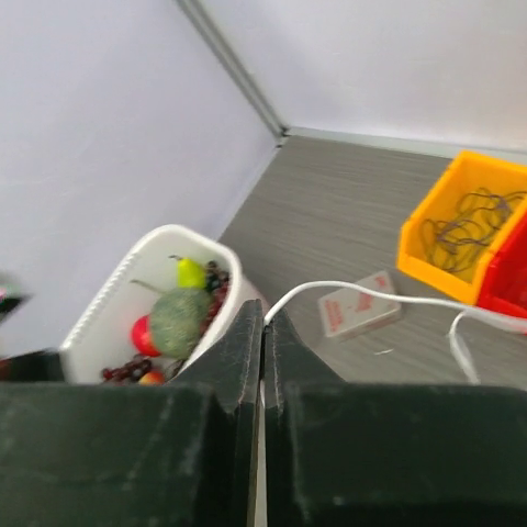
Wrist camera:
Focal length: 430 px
Prompt: What distance is there between the small white-and-red packet seen at (351, 313) and the yellow bin seen at (466, 216)? (in inches) Just the number.
Response: 8

Prompt: What depth would a depth sensor at the camera report for the small white-and-red packet seen at (351, 313)? (in inches) Just the number.
Response: 24

Prompt: Actual length of the yellow bin seen at (466, 216), please. (in inches) Just the number.
Response: 7

Prompt: I'd like the distance from the camera to the yellow bin seen at (466, 216). (in inches) Just the number.
Response: 24

